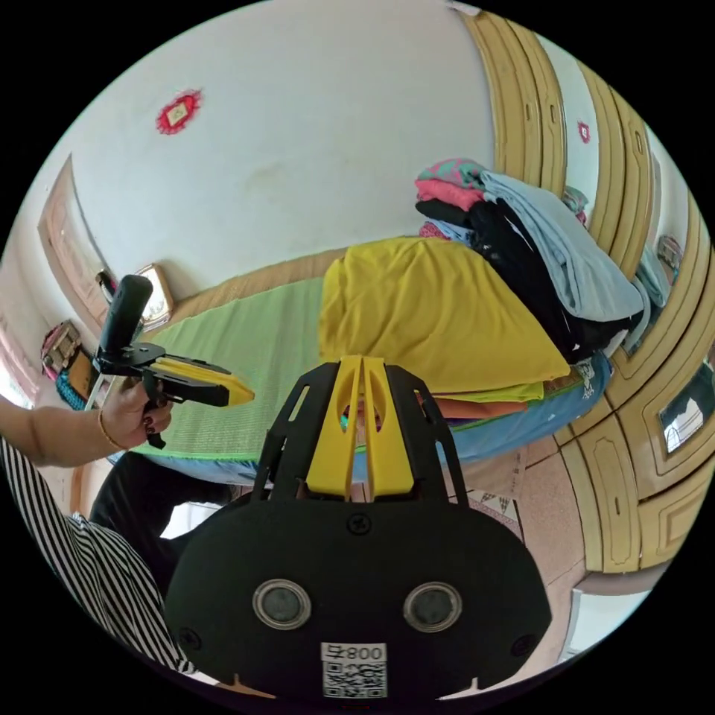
- farther object (the spot at (432, 205) | the spot at (445, 264)): spot at (432, 205)
- the spot at (474, 214) to the spot at (432, 205) straight line (cm): 38
- the spot at (244, 453)–the spot at (477, 274) distance (cm): 61
- camera depth of the spot at (474, 214) (cm): 46
- the spot at (303, 250) z distance from camera (cm): 101
